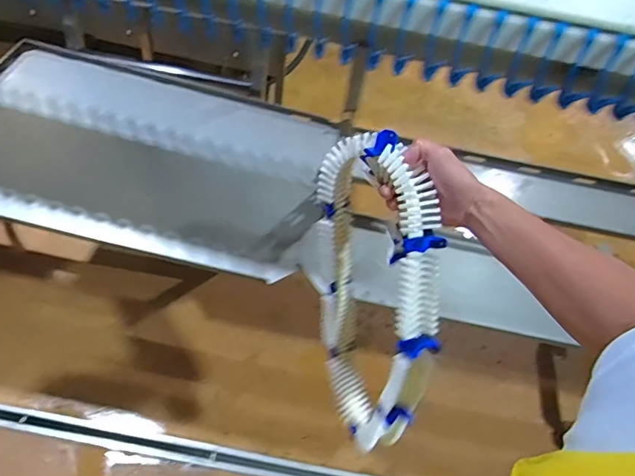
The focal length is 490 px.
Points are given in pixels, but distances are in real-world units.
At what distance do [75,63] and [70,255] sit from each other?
0.765 meters

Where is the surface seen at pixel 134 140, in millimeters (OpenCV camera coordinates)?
(-499, -267, 1329)

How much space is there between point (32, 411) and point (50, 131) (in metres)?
0.837

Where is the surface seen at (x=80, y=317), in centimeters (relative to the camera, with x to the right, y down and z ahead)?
(-81.0, 27.4, 166.1)

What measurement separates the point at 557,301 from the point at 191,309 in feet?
4.620

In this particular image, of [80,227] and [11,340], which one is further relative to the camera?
[11,340]

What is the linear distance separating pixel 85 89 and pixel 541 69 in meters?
1.223

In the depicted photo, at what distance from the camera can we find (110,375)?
155.7 cm

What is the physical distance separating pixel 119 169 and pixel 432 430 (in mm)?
1250

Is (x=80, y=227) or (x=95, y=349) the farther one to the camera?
(x=95, y=349)

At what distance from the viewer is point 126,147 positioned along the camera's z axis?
1343 millimetres

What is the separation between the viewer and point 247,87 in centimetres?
156.4

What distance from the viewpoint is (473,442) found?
5.158 feet

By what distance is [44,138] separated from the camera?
1.341 metres

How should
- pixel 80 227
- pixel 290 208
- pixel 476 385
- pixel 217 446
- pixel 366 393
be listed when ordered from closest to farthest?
pixel 366 393 → pixel 80 227 → pixel 290 208 → pixel 217 446 → pixel 476 385

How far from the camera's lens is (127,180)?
138.7cm

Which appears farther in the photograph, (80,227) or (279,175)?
(279,175)

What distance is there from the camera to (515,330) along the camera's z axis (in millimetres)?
1096

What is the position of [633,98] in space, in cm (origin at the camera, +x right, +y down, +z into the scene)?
(54.8, -24.3, 85.9)

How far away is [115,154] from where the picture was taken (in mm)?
1357

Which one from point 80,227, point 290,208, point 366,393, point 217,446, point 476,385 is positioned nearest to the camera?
point 366,393

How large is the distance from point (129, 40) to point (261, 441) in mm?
1824

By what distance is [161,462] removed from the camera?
143.1 centimetres
